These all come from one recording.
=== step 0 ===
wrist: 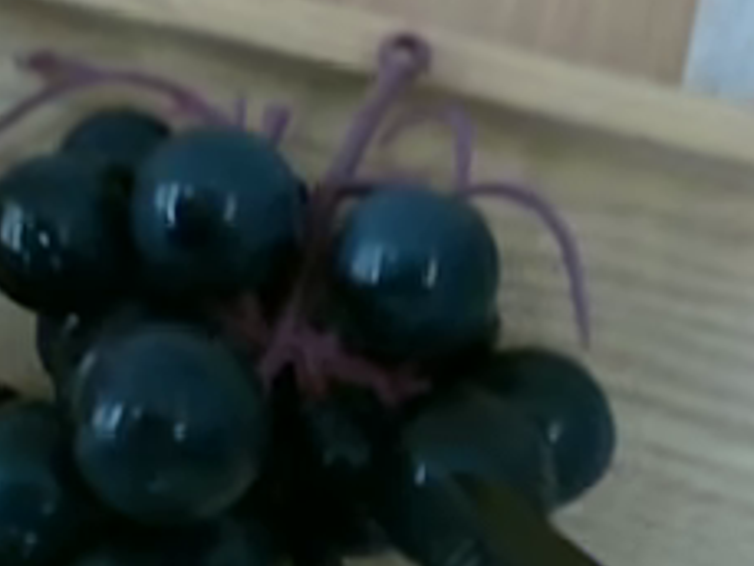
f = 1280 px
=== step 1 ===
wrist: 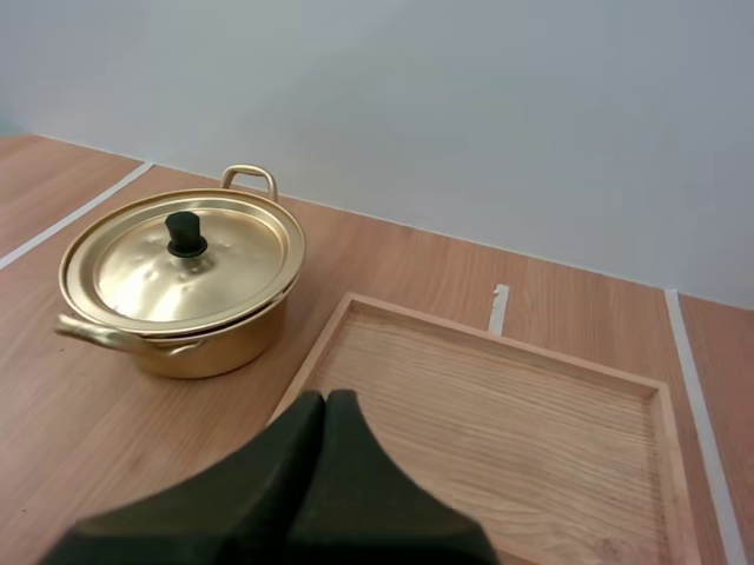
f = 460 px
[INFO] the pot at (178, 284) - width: 6.7 inches
